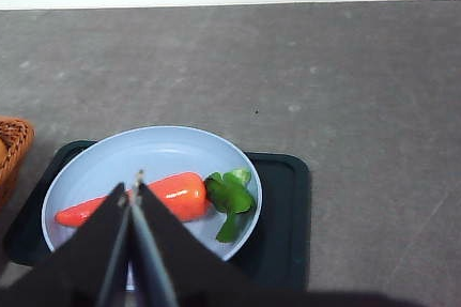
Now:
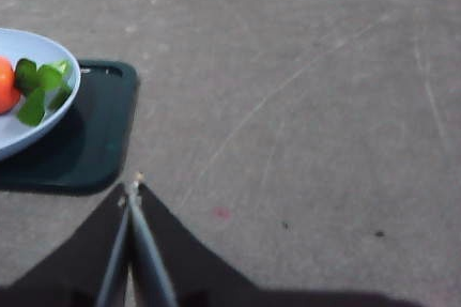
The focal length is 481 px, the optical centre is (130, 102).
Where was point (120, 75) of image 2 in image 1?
[292, 171]
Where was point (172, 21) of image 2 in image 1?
[335, 97]
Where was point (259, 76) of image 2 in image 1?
[434, 169]
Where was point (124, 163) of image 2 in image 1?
[309, 274]
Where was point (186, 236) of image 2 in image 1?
on the gripper
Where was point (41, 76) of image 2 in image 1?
[232, 197]
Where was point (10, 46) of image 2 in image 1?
[191, 144]
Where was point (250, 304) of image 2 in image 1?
on the gripper
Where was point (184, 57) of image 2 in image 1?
[352, 144]
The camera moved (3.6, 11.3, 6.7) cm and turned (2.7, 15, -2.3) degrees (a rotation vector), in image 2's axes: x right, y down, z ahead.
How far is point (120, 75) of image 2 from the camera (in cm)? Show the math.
In image 1: (292, 171)
Lens distortion: small
With the camera's turn undone = (292, 171) rotated by (-2.7, -15, 2.3) degrees = (158, 194)
Parallax in y = 194 − 75 = 119 px
Pixels from centre = 194 − 102 = 92 px
Depth = (focal length × move down − pixels from centre × move ahead) ÷ parallax = (481 × 11.3 − 92 × 6.7) ÷ 119 = (5435.3 − 616.4) ÷ 119 = 4818.9 ÷ 119 = 40.5 cm
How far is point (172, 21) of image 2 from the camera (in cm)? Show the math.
In image 1: (335, 97)
Lens distortion: small
With the camera's turn undone = (335, 97) rotated by (-2.7, -15, 2.3) degrees = (198, 125)
Parallax in y = 125 − 21 = 104 px
Pixels from centre = 125 − 102 = 23 px
Depth = (focal length × move down − pixels from centre × move ahead) ÷ parallax = (481 × 11.3 − 23 × 6.7) ÷ 104 = (5435.3 − 154.1) ÷ 104 = 5281.2 ÷ 104 = 50.8 cm
